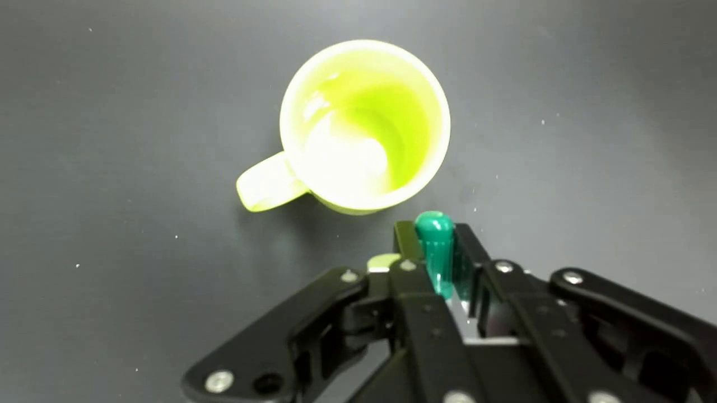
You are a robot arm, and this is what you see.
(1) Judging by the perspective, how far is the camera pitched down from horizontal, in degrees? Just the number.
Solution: 85
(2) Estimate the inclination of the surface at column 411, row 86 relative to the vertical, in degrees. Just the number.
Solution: 6
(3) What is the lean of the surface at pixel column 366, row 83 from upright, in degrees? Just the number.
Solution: 0
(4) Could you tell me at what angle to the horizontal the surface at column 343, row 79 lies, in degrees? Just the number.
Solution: 89
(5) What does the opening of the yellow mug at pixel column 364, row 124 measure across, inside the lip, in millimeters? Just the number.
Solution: 77
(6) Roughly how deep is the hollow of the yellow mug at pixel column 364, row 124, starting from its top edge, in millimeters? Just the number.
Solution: 93
